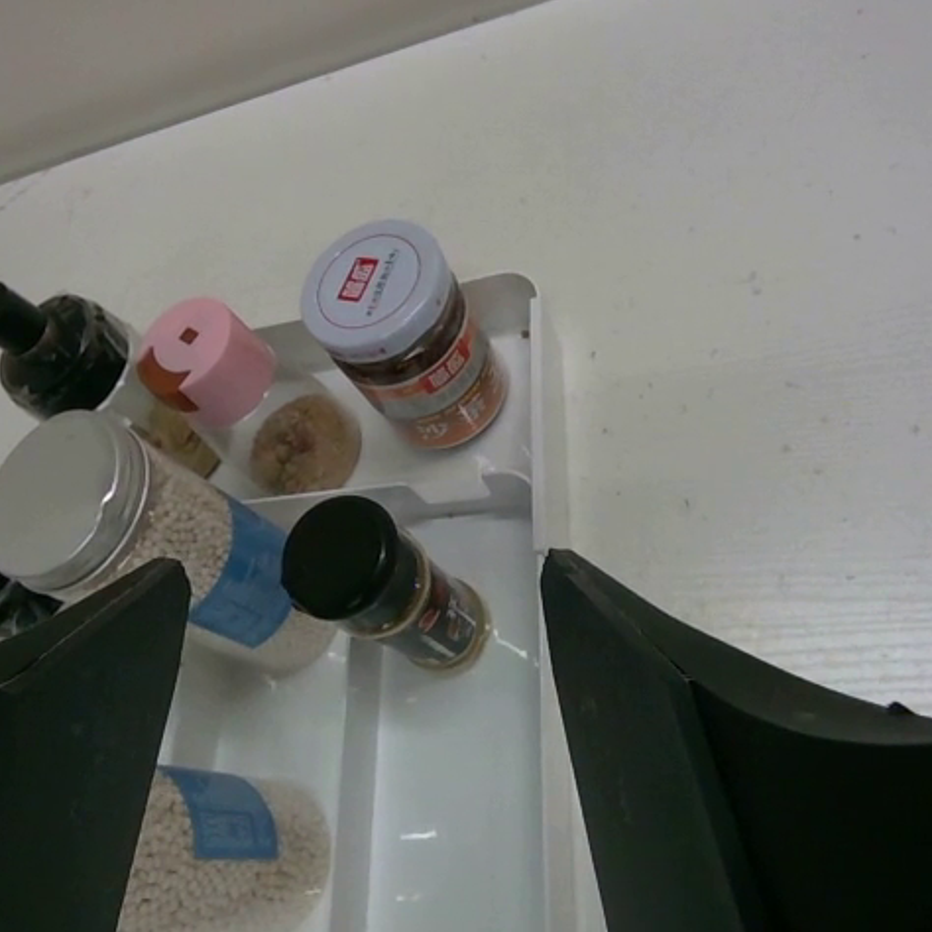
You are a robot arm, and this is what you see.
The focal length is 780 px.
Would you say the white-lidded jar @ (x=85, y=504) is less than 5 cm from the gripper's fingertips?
No
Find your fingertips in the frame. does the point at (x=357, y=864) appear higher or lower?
Lower
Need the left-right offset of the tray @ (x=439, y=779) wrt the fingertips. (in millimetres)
Right 25 mm
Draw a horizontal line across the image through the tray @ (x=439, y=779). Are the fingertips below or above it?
Above
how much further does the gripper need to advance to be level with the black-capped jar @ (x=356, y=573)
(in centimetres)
4.7 cm
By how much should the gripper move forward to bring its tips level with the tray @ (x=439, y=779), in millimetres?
22 mm
